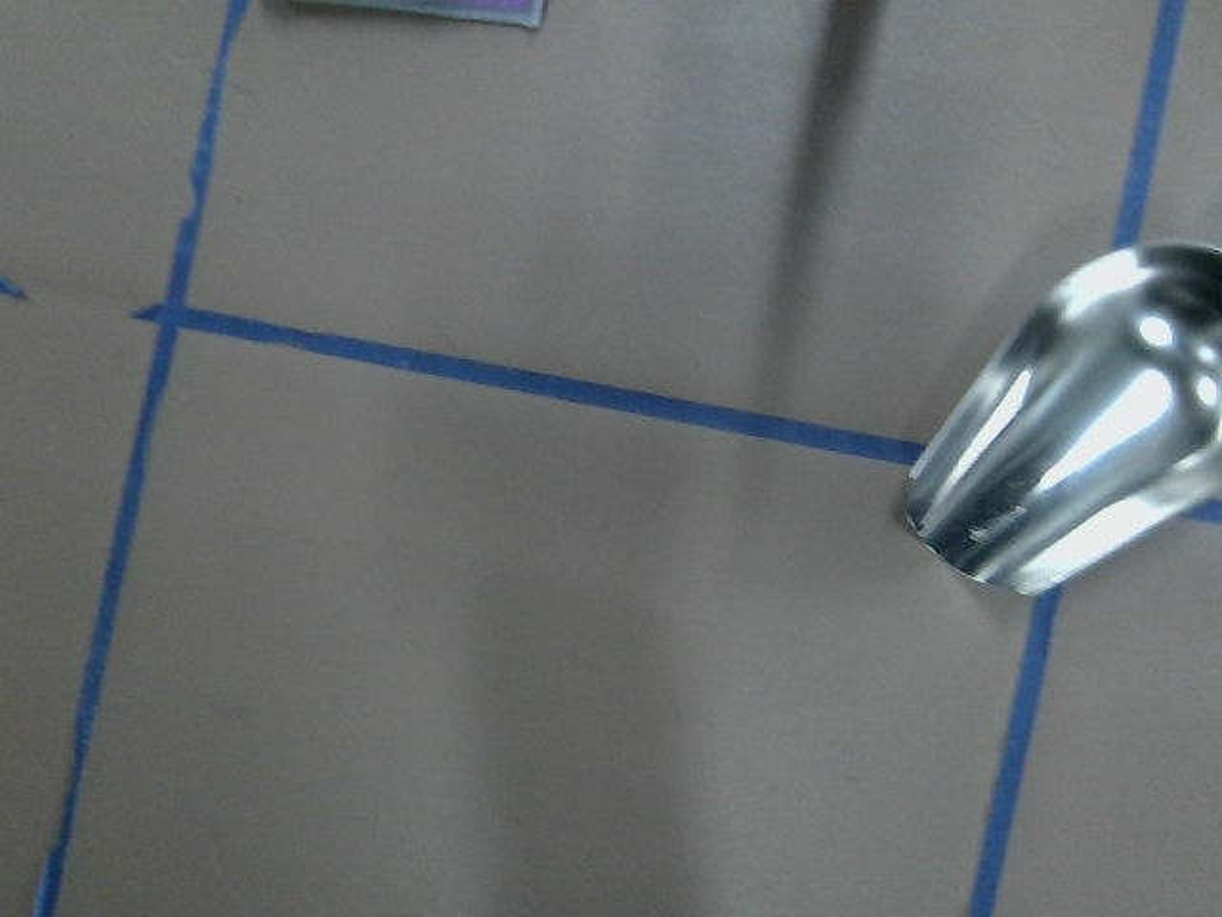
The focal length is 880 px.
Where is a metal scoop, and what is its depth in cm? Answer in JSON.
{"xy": [1070, 449], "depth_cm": 34.6}
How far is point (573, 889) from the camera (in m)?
0.382
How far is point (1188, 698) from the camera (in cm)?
35.8
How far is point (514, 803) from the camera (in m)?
0.386
